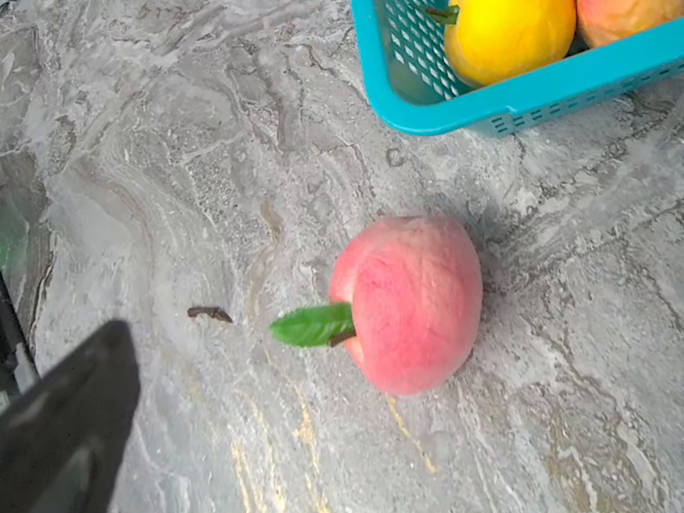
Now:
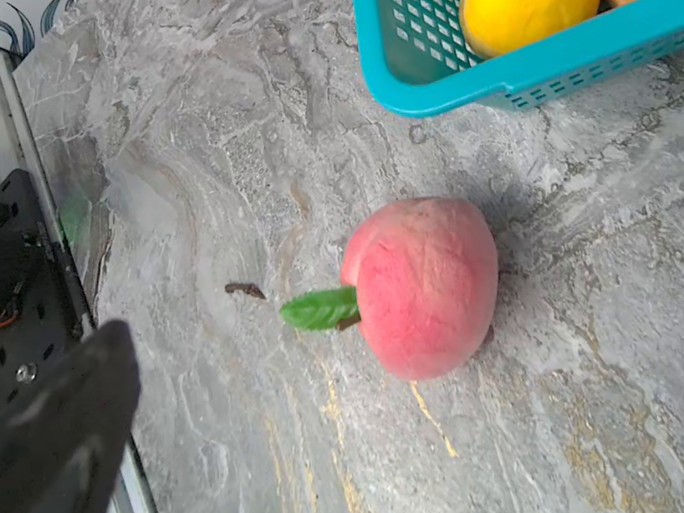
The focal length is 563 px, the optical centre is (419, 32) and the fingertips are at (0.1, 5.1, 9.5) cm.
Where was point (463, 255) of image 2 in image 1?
[456, 270]
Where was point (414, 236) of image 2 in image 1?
[411, 251]
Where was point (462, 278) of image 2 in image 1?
[456, 292]
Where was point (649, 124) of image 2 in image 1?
[616, 153]
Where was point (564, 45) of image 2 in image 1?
[559, 75]
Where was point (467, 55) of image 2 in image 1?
[451, 83]
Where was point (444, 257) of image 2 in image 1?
[440, 272]
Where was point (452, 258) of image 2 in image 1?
[447, 273]
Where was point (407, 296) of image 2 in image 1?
[406, 309]
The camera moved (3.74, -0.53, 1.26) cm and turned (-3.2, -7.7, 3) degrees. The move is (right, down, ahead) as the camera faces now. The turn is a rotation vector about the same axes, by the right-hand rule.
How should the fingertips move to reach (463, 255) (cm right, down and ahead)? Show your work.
Match in image 1: (456, 270)
Lens distortion: small
With the camera's turn undone = (456, 270) rotated by (3.2, 7.7, -3) degrees = (543, 234)
Disparity in x = 543 - 463 = 80 px
Pixels from centre = 543 - 419 = 124 px
Depth = (focal length · move right - pixels from centre · move ahead) / disparity = (563 · 3.74 - 124 · 1.26) / 80 = (2105.62 - 156.24) / 80 = 1949.38 / 80 = 24.4 cm
Right of the camera ≈ 1.9 cm
Down from the camera ≈ 9.0 cm
Offset = (right, down, depth) - fingertips = (1.9, 9.0, 24.4) - (0.1, 5.1, 9.5) = (1.8, 3.9, 14.9) cm
Between the fingers? no
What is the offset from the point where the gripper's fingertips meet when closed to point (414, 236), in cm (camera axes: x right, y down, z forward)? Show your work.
Match in image 1: (411, 251)
Lens distortion: small
With the camera's turn undone = (411, 251) rotated by (3.2, 7.7, -3) degrees = (497, 215)
Disparity in x = 497 - 414 = 83 px
Pixels from centre = 497 - 419 = 78 px
Depth = (focal length · move right - pixels from centre · move ahead) / disparity = (563 · 3.74 - 78 · 1.26) / 83 = (2105.62 - 98.28) / 83 = 2007.34 / 83 = 24.2 cm
Right of the camera ≈ -0.2 cm
Down from the camera ≈ 8.2 cm
Offset = (right, down, depth) - fingertips = (-0.2, 8.2, 24.2) - (0.1, 5.1, 9.5) = (-0.3, 3.1, 14.7) cm
Between the fingers? no
